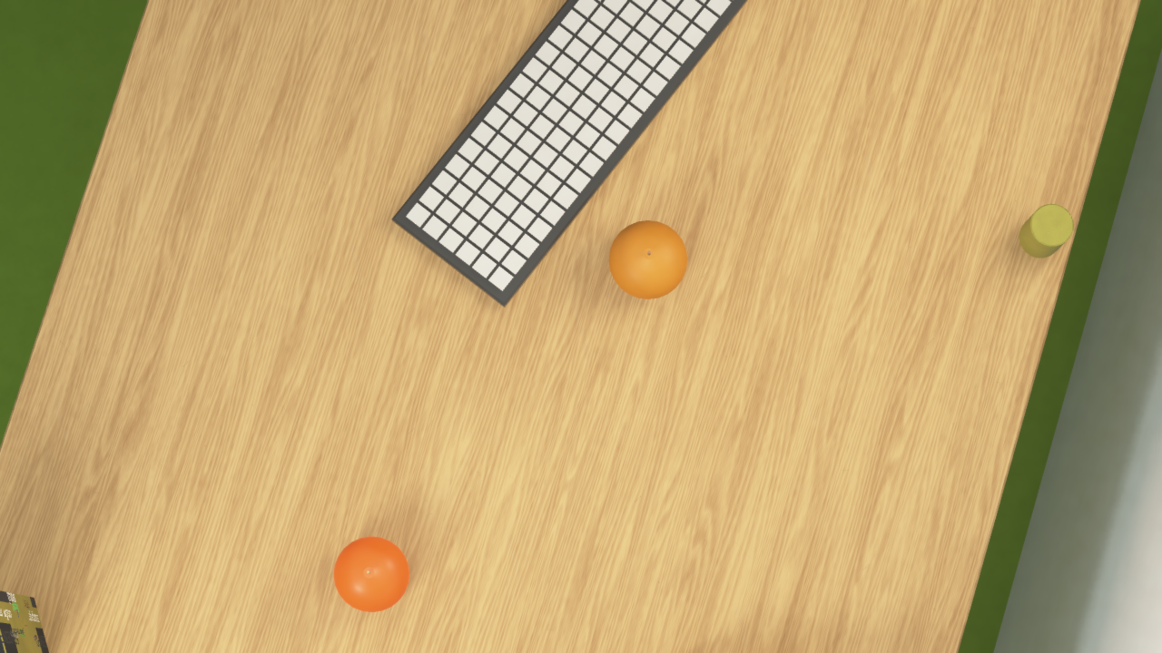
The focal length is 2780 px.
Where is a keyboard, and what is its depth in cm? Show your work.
Location: (556, 133)
Endpoints: (513, 66), (625, 154)
Size in pixels = sqrt((625 - 513)**2 + (154 - 66)**2) = 142 px
Real size ~ 13.0 cm
Distance from the camera = focal length * real size / size in pixels = 2780 * 13.0 / 142 = 254.5 cm
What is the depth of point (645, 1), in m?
2.543
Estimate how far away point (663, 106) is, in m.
2.539
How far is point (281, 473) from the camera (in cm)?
250.1
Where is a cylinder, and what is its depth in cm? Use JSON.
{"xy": [1046, 230], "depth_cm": 246.3}
